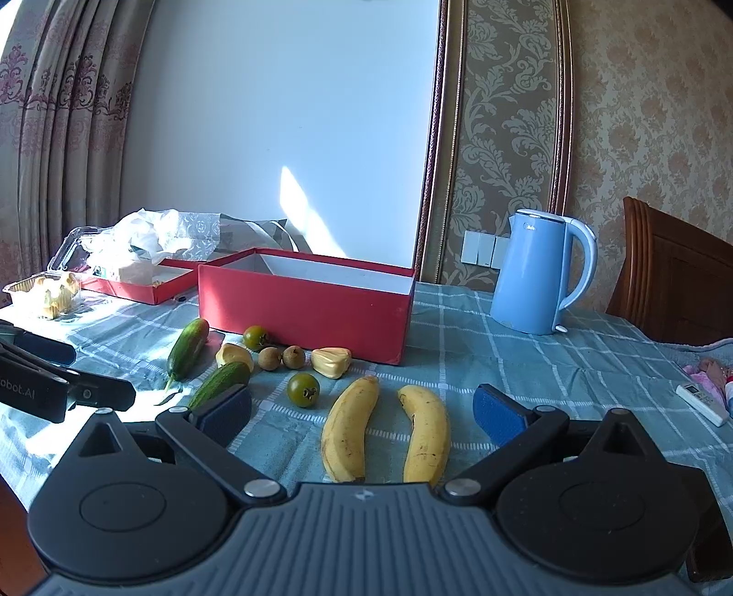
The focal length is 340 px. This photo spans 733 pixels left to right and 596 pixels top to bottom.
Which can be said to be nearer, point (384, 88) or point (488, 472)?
point (488, 472)

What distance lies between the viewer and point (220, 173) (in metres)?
1.068

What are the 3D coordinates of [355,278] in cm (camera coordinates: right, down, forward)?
(-1.4, -4.7, 60.0)

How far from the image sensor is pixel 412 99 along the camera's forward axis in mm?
880

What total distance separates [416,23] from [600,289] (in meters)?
1.029

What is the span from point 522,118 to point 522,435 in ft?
3.208

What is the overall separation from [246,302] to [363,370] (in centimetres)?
18.3

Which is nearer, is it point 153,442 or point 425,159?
point 153,442

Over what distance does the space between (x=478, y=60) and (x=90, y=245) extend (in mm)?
1088

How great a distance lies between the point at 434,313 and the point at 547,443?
595mm

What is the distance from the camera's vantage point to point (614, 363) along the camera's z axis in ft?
1.633

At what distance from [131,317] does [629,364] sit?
89.3cm

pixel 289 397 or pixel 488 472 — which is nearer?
pixel 488 472

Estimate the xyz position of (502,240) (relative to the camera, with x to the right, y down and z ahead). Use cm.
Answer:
(38.2, -17.7, 88.0)

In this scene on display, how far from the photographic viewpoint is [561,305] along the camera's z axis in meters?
0.585

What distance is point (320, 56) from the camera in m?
0.892

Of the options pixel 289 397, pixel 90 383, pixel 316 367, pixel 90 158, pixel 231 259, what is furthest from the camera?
pixel 90 158

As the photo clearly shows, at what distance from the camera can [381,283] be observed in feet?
1.949

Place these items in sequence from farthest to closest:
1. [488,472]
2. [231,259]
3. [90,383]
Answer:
1. [231,259]
2. [90,383]
3. [488,472]

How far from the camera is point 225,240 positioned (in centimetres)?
76.5

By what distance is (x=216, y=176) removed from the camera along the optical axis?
1.076 metres

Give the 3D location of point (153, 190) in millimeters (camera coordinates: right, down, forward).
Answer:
(-844, -459, 1135)

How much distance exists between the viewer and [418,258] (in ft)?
3.056
